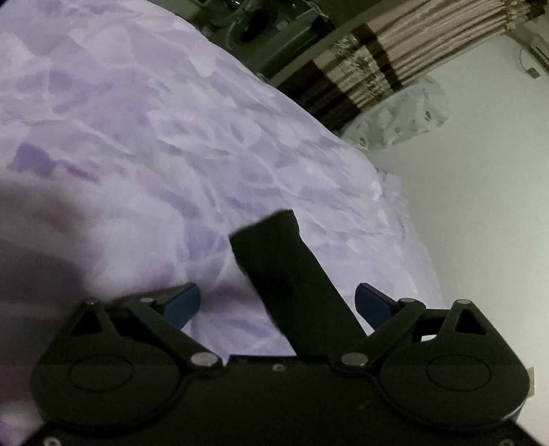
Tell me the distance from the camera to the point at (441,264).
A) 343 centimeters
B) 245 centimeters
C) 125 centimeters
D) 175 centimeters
C

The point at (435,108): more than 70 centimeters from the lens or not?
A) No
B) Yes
B

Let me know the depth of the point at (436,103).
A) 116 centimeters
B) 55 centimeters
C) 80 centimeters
A

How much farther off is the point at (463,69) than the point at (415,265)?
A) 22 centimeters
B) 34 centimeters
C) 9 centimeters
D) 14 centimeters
B

